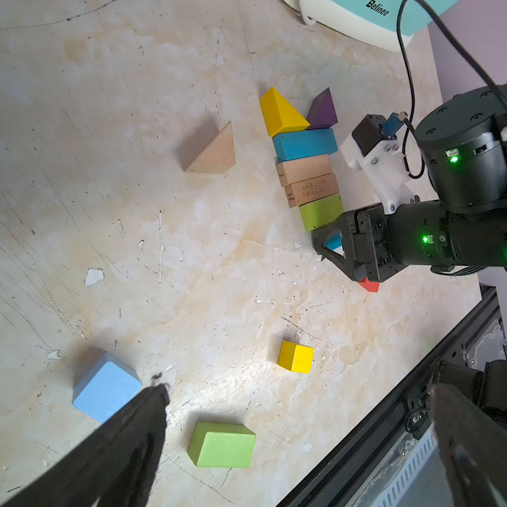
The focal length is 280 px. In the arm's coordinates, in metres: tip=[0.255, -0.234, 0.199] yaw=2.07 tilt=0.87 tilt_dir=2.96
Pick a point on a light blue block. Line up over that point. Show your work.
Light blue block: at (109, 386)
Where the gripper would land: (164, 336)
Error right in the picture ~ -0.039 m
Error up in the picture ~ -0.024 m
Picture right, in the arm's axes = (cos(yaw), sin(yaw)) = (cos(2.07), sin(2.07)) = (-0.479, 0.878)
Picture up, in the arm's axes = (-sin(yaw), cos(yaw)) = (-0.878, -0.479)
Move = error right * picture right + error up * picture up = -0.039 * (-0.479, 0.878) + (-0.024) * (-0.878, -0.479) = (0.040, -0.023) m
Goal = tip + move = (0.255, -0.234) + (0.040, -0.023) = (0.295, -0.257) m
Distance to move = sqrt(0.040**2 + (-0.023)**2) = 0.046 m
Lined up already (within 0.02 m)? 0.046 >= 0.02, so no
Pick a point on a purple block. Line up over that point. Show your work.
Purple block: at (320, 118)
Where the gripper would land: (164, 336)
Error right in the picture ~ 0.155 m
Error up in the picture ~ 0.228 m
Picture right, in the arm's axes = (cos(yaw), sin(yaw)) = (cos(2.07), sin(2.07)) = (-0.479, 0.878)
Picture up, in the arm's axes = (-sin(yaw), cos(yaw)) = (-0.878, -0.479)
Move = error right * picture right + error up * picture up = 0.155 * (-0.479, 0.878) + 0.228 * (-0.878, -0.479) = (-0.274, 0.027) m
Goal = tip + move = (0.255, -0.234) + (-0.274, 0.027) = (-0.019, -0.207) m
Distance to move = sqrt((-0.274)**2 + 0.027**2) = 0.275 m
Lined up already (within 0.02 m)? 0.275 >= 0.02, so no
